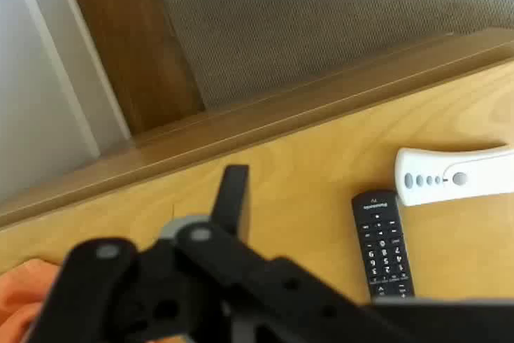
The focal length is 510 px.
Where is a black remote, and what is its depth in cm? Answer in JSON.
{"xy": [383, 248], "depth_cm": 56.0}
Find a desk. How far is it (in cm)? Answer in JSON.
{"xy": [300, 202], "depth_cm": 58.6}
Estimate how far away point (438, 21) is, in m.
1.282
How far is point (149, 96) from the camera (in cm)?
139.0
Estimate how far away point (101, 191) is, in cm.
64.2
